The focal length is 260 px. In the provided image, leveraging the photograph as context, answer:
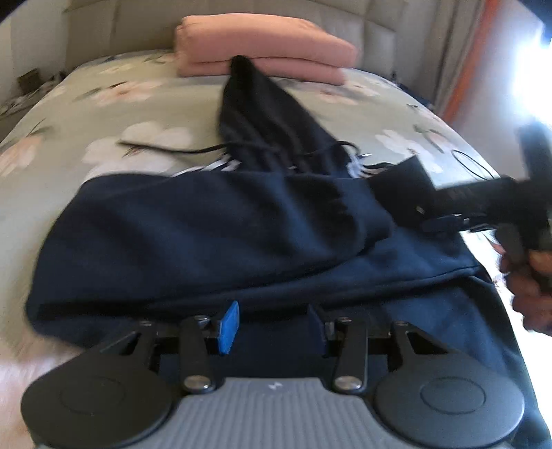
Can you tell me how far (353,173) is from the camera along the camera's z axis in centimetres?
38.8

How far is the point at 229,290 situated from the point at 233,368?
0.068 m

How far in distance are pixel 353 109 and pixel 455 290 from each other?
59.9 centimetres

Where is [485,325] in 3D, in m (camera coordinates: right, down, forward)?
(0.299, 0.112, 0.259)

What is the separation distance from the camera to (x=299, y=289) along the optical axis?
239mm

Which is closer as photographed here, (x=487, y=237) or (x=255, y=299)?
(x=255, y=299)

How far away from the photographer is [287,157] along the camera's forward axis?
1.250 feet

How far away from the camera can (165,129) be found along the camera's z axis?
0.415 metres

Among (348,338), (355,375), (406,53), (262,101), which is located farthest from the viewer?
(406,53)

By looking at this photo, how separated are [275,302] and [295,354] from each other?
0.165ft

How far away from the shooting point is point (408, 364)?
64 mm

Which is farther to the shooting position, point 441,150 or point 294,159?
point 441,150

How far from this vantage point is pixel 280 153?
38.2 cm

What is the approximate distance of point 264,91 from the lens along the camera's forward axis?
0.453 meters

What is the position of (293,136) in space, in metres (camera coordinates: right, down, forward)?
(0.032, -0.180, 0.401)

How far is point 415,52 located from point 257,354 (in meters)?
2.169

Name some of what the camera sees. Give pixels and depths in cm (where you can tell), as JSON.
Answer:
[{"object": "pale green flowered cover", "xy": [103, 114], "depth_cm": 44.0}, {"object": "navy hoodie", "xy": [206, 235]}, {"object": "thin black cable", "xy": [457, 159]}, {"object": "padded headboard", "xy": [103, 31]}, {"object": "folded pink blanket", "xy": [262, 48], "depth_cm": 64.8}, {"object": "nightstand", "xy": [27, 79]}]

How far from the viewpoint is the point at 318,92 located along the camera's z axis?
27.69 inches
